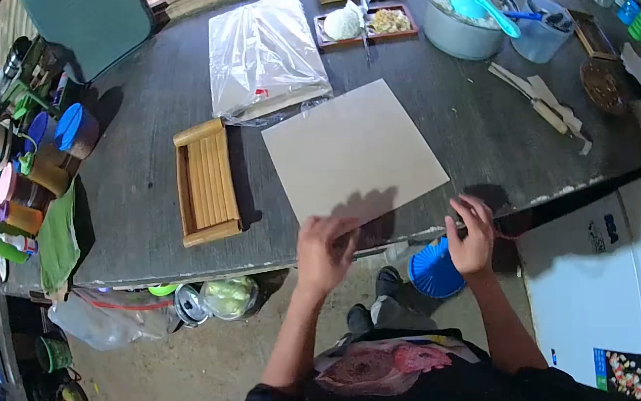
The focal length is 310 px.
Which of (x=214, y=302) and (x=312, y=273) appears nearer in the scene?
(x=312, y=273)

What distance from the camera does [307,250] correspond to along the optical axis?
0.454 meters

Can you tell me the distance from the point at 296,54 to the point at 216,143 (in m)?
0.270

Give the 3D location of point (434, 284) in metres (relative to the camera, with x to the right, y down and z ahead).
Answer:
(0.447, 0.345, 1.130)

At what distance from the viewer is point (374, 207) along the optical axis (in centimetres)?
54.1

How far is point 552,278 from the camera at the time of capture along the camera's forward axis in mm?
1049

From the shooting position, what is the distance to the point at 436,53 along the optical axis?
627mm

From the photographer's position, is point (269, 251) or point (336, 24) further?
point (336, 24)

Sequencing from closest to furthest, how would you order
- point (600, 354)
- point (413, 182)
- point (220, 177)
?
point (413, 182) → point (220, 177) → point (600, 354)

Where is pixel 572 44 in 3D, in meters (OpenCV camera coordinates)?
(0.734, -0.464, 0.583)

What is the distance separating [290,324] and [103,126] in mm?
747

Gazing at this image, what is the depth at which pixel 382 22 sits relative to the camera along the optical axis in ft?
2.124

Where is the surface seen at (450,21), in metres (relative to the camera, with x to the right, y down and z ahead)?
(0.267, -0.386, 0.526)

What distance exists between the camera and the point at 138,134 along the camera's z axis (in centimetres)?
67.2

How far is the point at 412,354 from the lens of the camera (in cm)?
36.9

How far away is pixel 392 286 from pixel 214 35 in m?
1.211

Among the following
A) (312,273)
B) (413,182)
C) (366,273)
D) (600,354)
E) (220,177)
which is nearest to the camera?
(312,273)

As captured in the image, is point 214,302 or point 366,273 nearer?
point 214,302

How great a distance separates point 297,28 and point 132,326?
58.27 inches

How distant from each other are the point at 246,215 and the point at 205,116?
0.853ft

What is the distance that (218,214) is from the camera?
583mm

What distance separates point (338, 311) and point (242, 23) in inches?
50.40

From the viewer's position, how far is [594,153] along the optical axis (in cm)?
51.3
